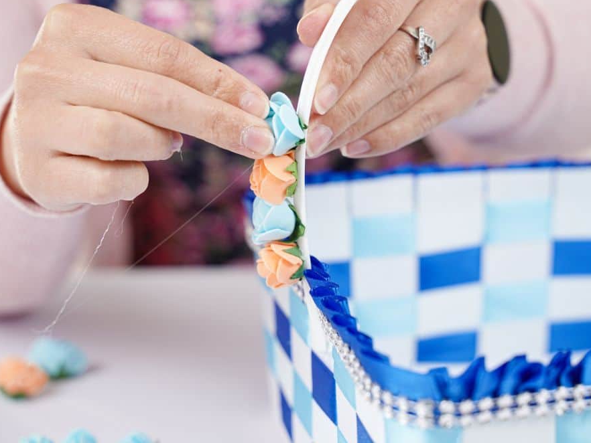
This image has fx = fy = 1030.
distance from camera to the spot at (x=116, y=132) (inches):
18.7
camera depth of the flower garland on handle seen at (x=278, y=198) (inches):
18.6
the spot at (x=240, y=88) observed depth (inches):
19.0
the spot at (x=496, y=340) z distance from camera (inches):
27.0
